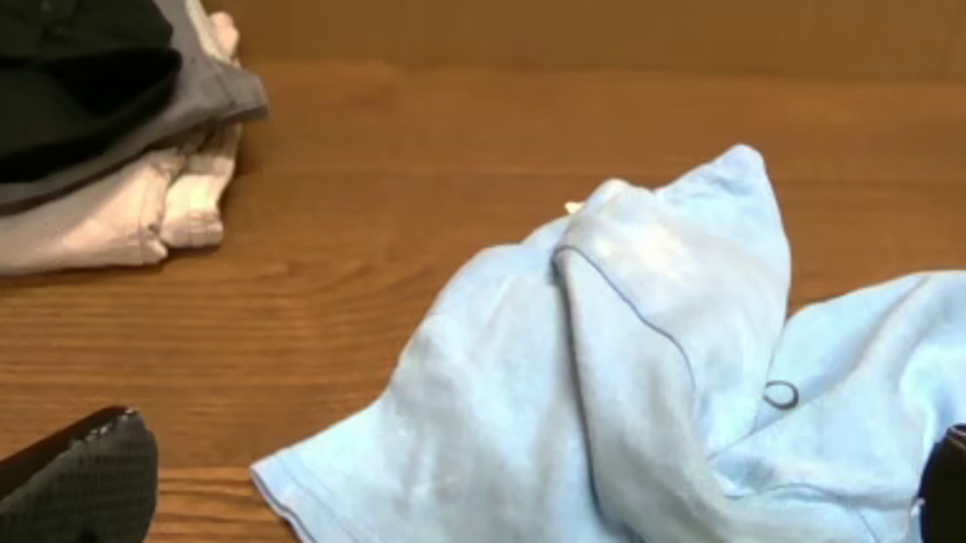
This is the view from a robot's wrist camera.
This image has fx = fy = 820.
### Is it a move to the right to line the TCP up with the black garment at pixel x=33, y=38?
No.

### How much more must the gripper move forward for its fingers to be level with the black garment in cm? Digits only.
29.0

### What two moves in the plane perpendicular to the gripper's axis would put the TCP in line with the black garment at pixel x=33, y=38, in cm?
left: 23.8 and down: 3.8

